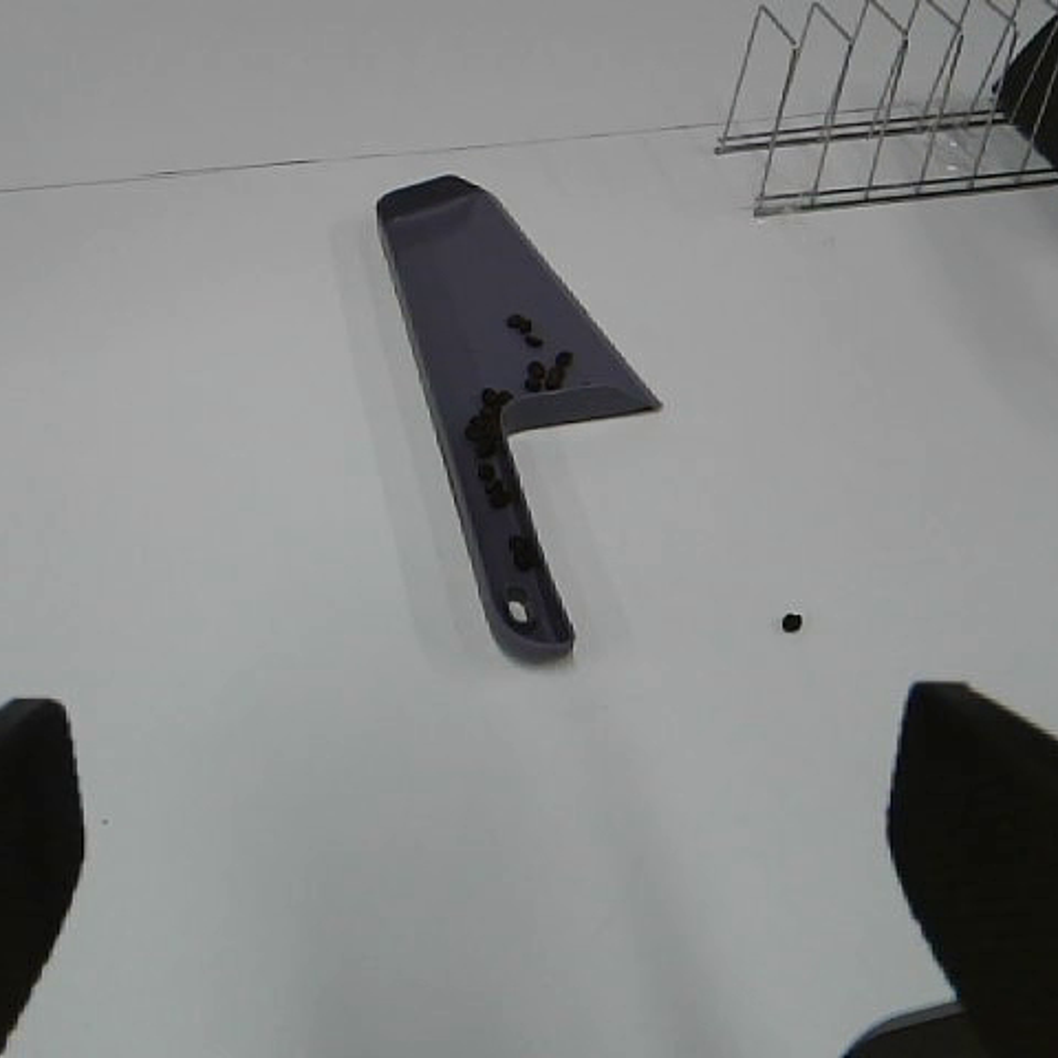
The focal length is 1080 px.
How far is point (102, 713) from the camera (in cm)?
41.0
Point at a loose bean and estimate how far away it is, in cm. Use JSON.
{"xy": [792, 624], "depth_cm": 44.0}
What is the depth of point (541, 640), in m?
0.428
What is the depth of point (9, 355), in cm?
53.5
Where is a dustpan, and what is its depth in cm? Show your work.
Position in the image: (452, 252)
Edges: (437, 436), (641, 379)
Span in pixels = √((641 - 437)² + (436 - 379)²) = 212 px
True span ≈ 10.6 cm
Depth = focal length × true span / span in pixels = 1080 × 10.6 / 212 = 54.0 cm
